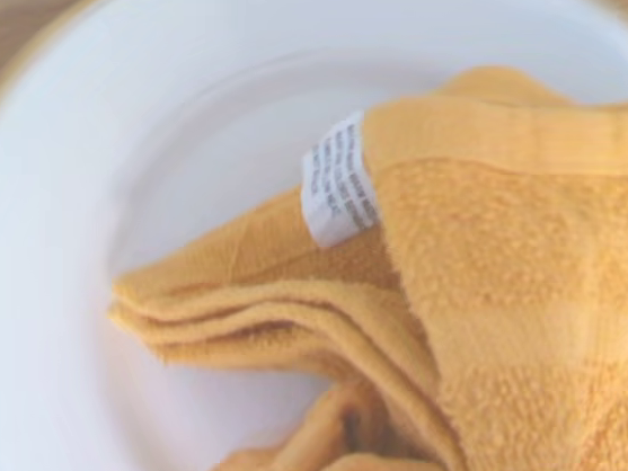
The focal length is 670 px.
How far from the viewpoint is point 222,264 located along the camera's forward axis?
0.637ft

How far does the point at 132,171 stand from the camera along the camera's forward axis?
0.712 ft

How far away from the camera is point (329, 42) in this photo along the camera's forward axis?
0.734 feet

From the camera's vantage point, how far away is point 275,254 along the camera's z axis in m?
0.19

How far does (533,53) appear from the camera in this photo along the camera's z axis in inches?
8.80

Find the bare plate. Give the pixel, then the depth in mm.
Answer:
(138,106), 216 mm

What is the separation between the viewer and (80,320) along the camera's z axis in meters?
0.20

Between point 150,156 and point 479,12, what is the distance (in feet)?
0.39

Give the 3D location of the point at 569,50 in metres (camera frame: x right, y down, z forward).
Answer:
(0.085, -0.062, 0.224)

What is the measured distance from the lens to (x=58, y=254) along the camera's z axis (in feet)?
0.68

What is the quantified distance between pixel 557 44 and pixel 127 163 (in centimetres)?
14.6

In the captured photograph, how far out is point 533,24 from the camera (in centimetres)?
22.5

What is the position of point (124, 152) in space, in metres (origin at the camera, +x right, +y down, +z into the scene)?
(-0.060, -0.026, 0.216)

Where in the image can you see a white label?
[339,179]

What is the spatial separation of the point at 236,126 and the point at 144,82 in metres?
0.03

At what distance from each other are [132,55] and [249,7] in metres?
0.04
